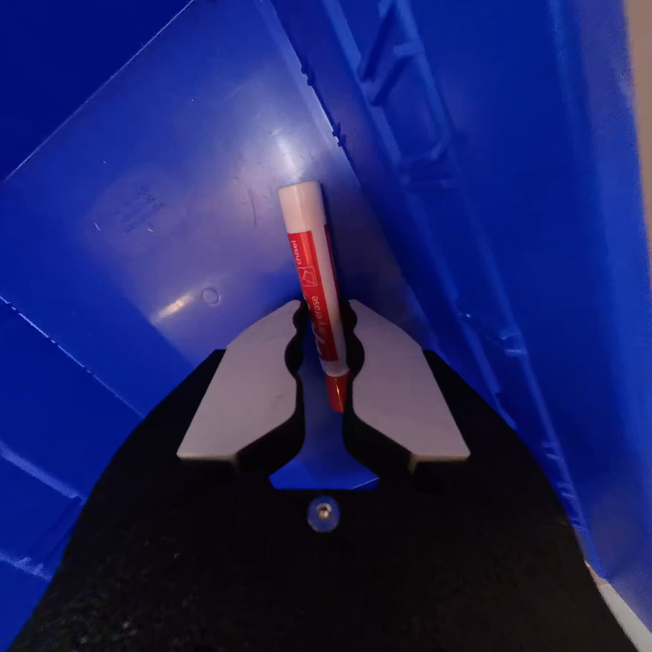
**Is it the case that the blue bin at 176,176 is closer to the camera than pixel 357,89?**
no

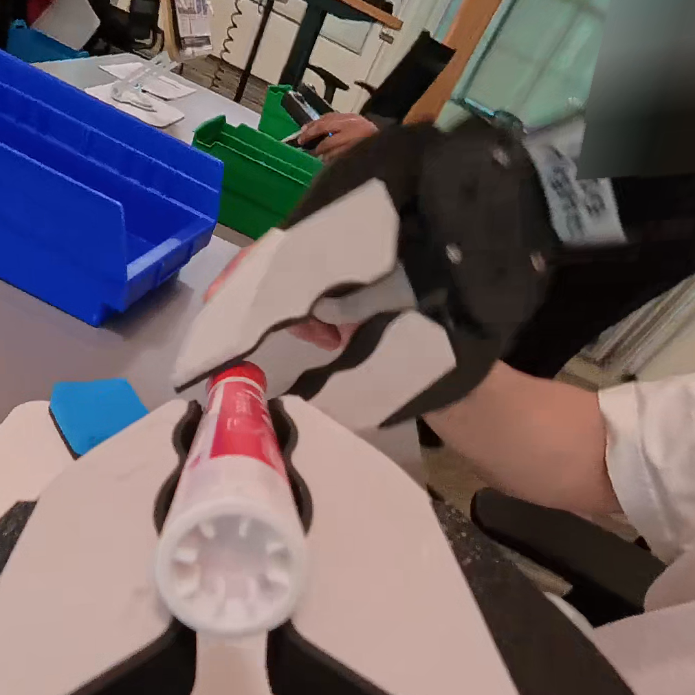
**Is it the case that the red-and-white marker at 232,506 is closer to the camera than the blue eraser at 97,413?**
yes

